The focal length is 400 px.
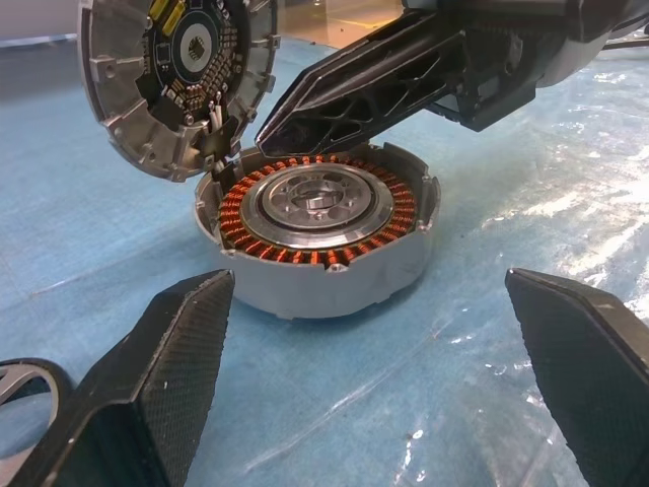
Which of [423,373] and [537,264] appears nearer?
[423,373]

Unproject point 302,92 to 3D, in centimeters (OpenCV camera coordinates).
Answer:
(-0.7, -5.1, 12.9)

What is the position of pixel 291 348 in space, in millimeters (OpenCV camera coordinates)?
(-12, 35, 140)

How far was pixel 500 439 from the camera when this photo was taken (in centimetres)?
11.4

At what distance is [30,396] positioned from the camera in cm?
12.7

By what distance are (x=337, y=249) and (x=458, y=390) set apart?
0.06 meters

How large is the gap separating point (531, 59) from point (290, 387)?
13.5 cm

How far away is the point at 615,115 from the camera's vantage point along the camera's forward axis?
292mm

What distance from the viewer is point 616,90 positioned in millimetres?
331

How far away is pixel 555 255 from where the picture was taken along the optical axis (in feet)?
0.57

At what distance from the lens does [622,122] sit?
28.3cm

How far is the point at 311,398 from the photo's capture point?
0.12 meters

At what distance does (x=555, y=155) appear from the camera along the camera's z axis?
0.25 m

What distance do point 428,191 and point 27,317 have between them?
0.538ft

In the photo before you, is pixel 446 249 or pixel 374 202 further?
pixel 446 249

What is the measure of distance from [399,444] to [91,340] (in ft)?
0.37

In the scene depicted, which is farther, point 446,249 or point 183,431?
point 446,249

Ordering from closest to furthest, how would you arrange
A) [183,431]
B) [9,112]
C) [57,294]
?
[183,431] → [57,294] → [9,112]

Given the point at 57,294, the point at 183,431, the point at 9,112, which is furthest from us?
the point at 9,112

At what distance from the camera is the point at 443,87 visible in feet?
0.43

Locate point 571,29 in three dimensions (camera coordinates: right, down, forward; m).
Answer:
(0.063, -0.056, 0.099)

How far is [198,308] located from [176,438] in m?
0.02

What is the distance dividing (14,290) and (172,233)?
0.223 ft
